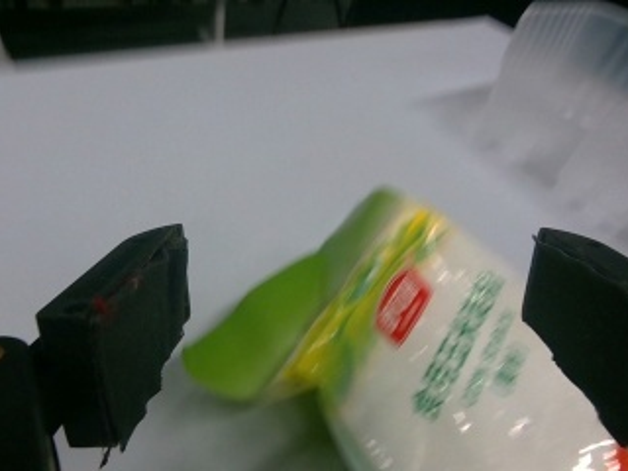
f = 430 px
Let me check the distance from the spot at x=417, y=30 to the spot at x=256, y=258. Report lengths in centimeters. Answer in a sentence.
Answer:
Measured in 3D, the distance from the spot at x=417, y=30 to the spot at x=256, y=258 is 40.7 cm.
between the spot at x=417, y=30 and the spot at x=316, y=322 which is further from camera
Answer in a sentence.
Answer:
Seen from the camera, of the spot at x=417, y=30 and the spot at x=316, y=322 the further one is the spot at x=417, y=30.
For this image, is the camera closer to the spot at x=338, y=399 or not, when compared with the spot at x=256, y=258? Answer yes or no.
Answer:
yes
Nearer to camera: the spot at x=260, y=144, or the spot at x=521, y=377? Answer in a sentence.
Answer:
Looking at the spot at x=260, y=144 and the spot at x=521, y=377, the camera sits closer to the spot at x=521, y=377.
